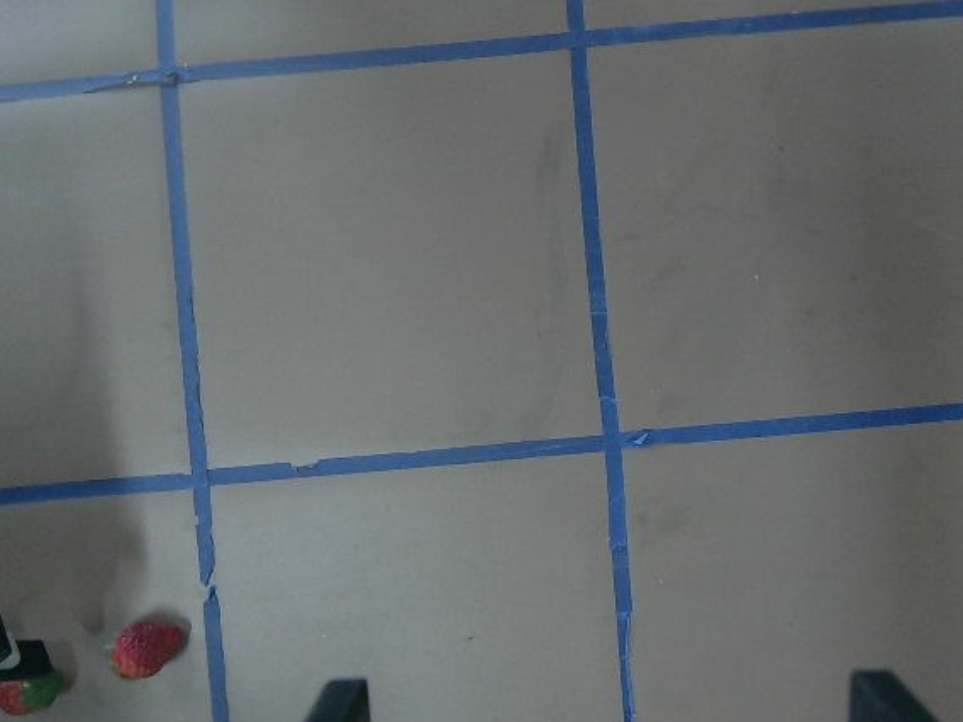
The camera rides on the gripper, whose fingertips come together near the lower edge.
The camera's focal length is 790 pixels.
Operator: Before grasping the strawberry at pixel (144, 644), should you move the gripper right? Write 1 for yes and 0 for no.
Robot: 0
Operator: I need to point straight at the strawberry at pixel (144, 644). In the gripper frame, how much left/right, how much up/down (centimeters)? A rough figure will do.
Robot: Go 24 cm to the left and 10 cm down.
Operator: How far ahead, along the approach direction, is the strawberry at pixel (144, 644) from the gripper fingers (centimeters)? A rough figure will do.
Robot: About 27 cm along the axis.
